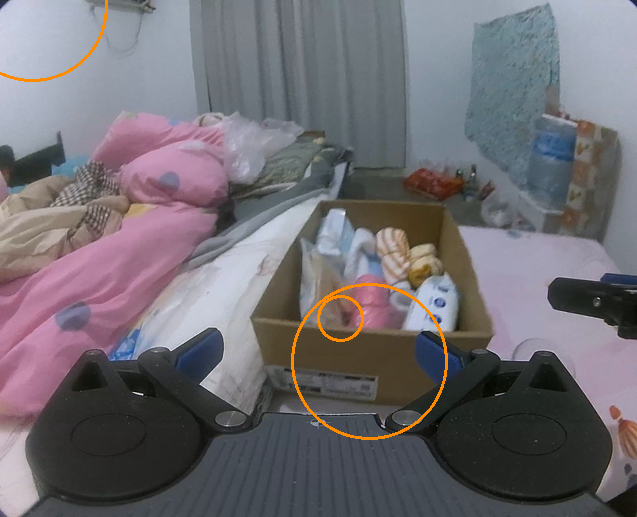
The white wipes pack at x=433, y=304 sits 11.9 in from the camera.
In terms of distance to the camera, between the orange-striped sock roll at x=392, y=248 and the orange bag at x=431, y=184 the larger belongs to the orange bag.
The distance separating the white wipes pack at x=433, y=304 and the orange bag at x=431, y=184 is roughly 78.1 in.
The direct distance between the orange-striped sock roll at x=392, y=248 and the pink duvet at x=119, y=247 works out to 15.5 in.
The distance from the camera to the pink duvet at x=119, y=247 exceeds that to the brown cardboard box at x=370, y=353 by 3.5 in.
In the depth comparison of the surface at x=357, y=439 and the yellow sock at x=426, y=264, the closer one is the surface at x=357, y=439.
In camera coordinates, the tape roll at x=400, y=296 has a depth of 15.9 in.
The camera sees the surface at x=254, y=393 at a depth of 10.3 in.
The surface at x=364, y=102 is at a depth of 98.7 in.
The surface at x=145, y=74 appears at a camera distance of 85.5 in.
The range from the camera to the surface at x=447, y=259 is 16.5 in.
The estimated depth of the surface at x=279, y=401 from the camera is 11.8 in.
